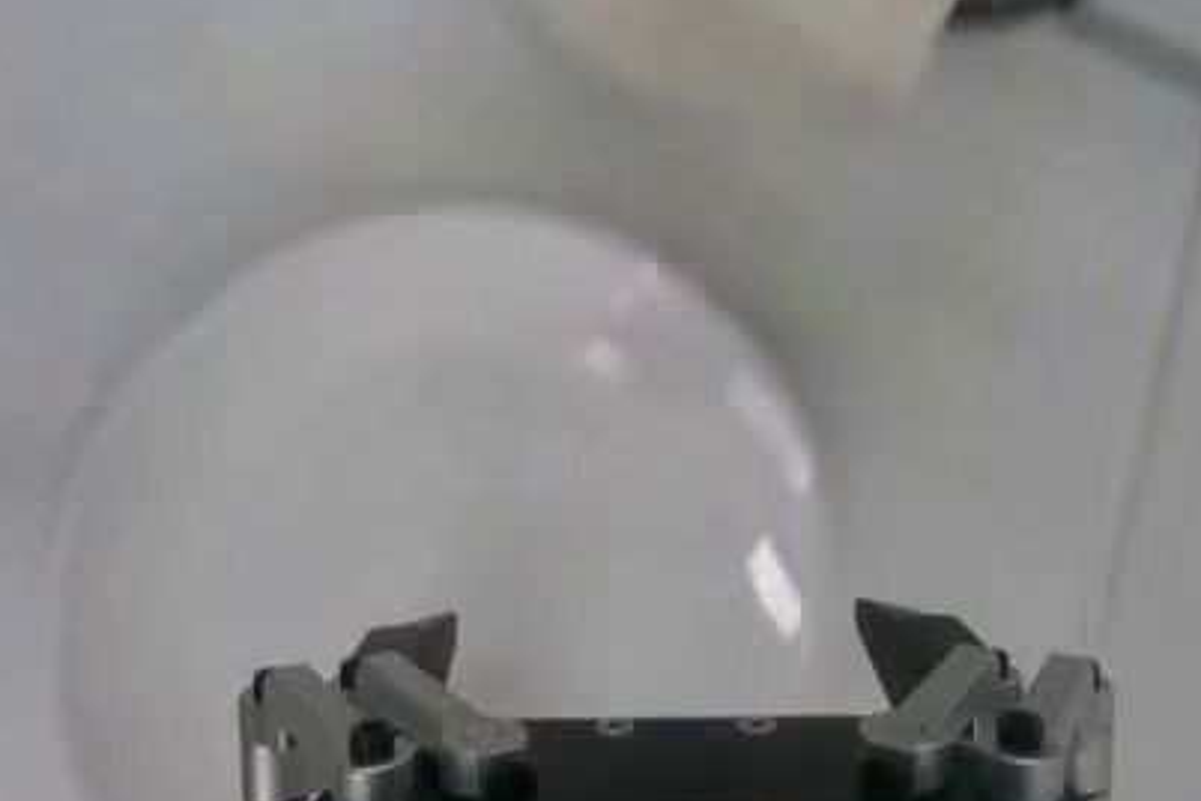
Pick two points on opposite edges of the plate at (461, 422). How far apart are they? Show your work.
Real size ≈ 29.8 cm
Edges: (63, 682), (772, 373)
Size in pixels = sqrt((772 - 63)^2 + (682 - 373)^2) = 773 px
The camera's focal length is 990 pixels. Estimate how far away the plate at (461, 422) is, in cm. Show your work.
Distance from the camera = focal length * real size / size in pixels = 990 * 29.8 / 773 = 38.2 cm
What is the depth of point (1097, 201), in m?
0.513
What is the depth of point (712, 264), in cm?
44.5
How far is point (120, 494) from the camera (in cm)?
35.6
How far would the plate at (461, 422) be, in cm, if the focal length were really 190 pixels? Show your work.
Distance from the camera = focal length * real size / size in pixels = 190 * 29.8 / 773 = 7.3 cm
